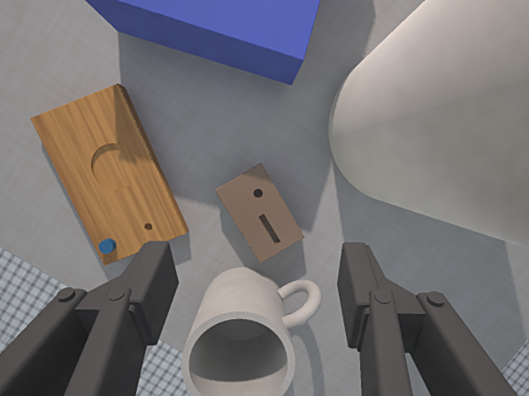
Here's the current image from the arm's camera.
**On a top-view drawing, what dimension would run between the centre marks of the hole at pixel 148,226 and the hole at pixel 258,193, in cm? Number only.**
9.4

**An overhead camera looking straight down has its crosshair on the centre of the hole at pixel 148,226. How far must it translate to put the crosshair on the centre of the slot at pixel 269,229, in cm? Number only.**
9.9

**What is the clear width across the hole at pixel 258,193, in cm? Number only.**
0.8

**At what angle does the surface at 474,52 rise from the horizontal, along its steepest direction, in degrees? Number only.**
90

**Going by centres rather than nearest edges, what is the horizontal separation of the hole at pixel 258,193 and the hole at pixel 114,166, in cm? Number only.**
11.5

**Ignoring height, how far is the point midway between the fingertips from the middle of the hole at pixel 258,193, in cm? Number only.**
1.3

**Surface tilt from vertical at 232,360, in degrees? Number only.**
0

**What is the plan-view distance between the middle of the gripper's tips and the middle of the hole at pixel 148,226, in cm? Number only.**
8.9

